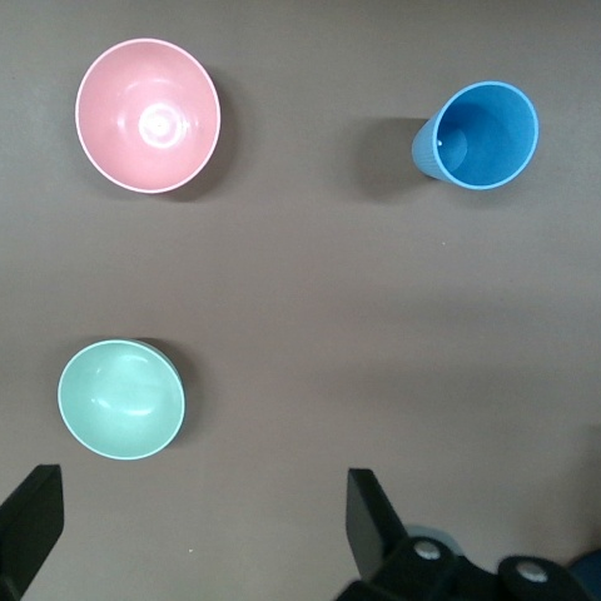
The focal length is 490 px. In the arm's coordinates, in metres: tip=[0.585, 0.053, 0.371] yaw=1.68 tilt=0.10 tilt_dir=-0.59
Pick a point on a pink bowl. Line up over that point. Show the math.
Pink bowl: pixel (148, 115)
Going straight down, the gripper lands at: (248, 293)
Error right in the image ≈ -0.099 m
Error up in the image ≈ 0.183 m
Image right, in the arm's axes = (cos(yaw), sin(yaw)) = (cos(1.68), sin(1.68)) = (-0.109, 0.994)
Image up, in the arm's axes = (-sin(yaw), cos(yaw)) = (-0.994, -0.109)
Move = error right × image right + error up × image up = -0.099 × (-0.109, 0.994) + 0.183 × (-0.994, -0.109) = (-0.171, -0.118) m
Target = tip + move = (0.585, 0.053) + (-0.171, -0.118) = (0.414, -0.065) m
Distance to move = √((-0.171)² + (-0.118)²) = 0.208 m
Already lined up (within 0.02 m)? 0.208 ≥ 0.02, so no
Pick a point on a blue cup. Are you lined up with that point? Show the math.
Blue cup: pixel (482, 135)
Going straight down, the gripper lands at: (248, 293)
Error right in the image ≈ 0.222 m
Error up in the image ≈ 0.156 m
Image right, in the arm's axes = (cos(yaw), sin(yaw)) = (cos(1.68), sin(1.68)) = (-0.109, 0.994)
Image up, in the arm's axes = (-sin(yaw), cos(yaw)) = (-0.994, -0.109)
Move = error right × image right + error up × image up = 0.222 × (-0.109, 0.994) + 0.156 × (-0.994, -0.109) = (-0.179, 0.204) m
Target = tip + move = (0.585, 0.053) + (-0.179, 0.204) = (0.406, 0.257) m
Distance to move = √((-0.179)² + 0.204²) = 0.271 m
Lined up (within 0.02 m)? 0.271 ≥ 0.02, so no
